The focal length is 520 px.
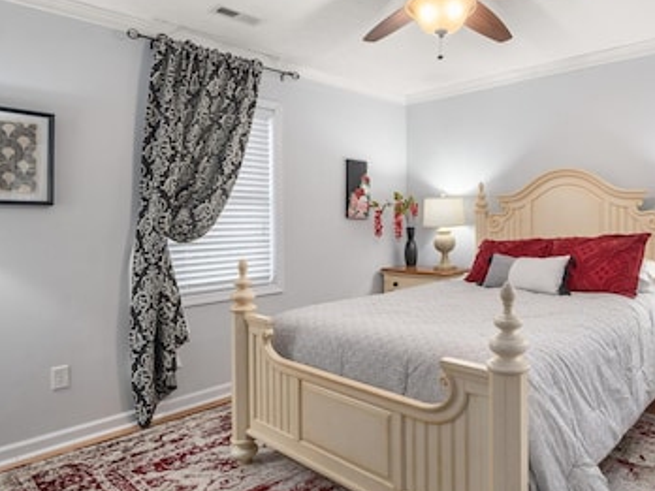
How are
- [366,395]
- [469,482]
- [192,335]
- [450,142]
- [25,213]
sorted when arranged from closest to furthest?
[469,482] < [366,395] < [25,213] < [192,335] < [450,142]

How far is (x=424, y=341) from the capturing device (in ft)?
6.48

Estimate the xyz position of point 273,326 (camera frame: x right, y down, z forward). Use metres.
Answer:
(-0.23, 0.40, 2.62)

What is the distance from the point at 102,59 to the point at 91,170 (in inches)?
26.1

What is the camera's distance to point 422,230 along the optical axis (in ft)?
16.2

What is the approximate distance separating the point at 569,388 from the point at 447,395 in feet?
1.56

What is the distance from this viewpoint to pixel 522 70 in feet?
13.1

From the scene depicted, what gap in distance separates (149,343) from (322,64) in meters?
2.39

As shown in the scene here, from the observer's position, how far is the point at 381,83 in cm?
462

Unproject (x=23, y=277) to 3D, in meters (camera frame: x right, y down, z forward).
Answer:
(-1.57, 0.17, 3.18)

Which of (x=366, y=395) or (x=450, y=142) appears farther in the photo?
(x=450, y=142)

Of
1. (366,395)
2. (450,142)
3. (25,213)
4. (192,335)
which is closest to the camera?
(366,395)

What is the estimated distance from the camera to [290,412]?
2.47m

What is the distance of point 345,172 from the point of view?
457 cm

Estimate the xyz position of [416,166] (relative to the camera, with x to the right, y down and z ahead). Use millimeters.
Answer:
(903, -767, 4931)

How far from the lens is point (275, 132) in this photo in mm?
4144

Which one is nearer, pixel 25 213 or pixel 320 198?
pixel 25 213

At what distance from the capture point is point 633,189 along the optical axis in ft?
11.0

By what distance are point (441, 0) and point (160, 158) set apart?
2054 mm

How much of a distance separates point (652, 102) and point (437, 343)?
264 cm

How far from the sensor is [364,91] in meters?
4.70

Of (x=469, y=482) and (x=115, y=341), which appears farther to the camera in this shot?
(x=115, y=341)

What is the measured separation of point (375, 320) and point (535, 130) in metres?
2.51
